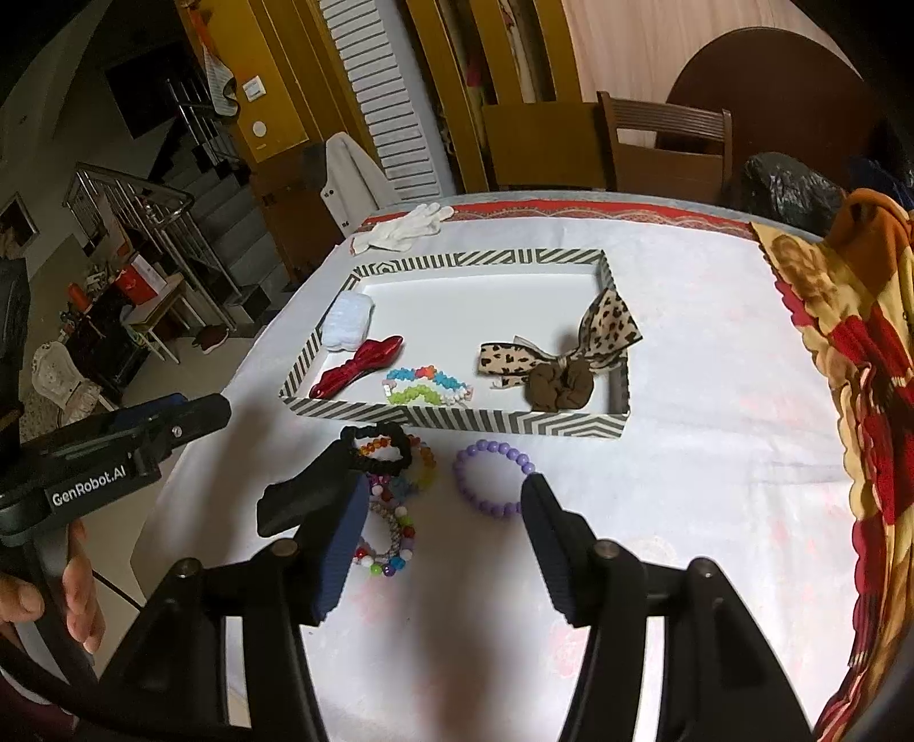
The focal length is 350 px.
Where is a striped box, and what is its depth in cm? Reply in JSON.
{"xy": [458, 263], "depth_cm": 42.1}
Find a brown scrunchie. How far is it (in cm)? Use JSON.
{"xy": [553, 390], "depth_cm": 27.4}
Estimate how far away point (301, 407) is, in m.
0.345
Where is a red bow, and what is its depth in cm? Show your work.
Location: (376, 354)
Edge pixels: (311, 388), (403, 339)
Span in the image = √((403 - 311)² + (388 - 339)²) = 104 px
Actual span ≈ 10.4 cm
Distance = focal length × actual span / span in the image = 350 × 10.4 / 104 = 35.0 cm
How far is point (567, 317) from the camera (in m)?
0.349
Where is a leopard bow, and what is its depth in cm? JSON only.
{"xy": [607, 331], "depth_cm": 25.4}
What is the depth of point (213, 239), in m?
2.114
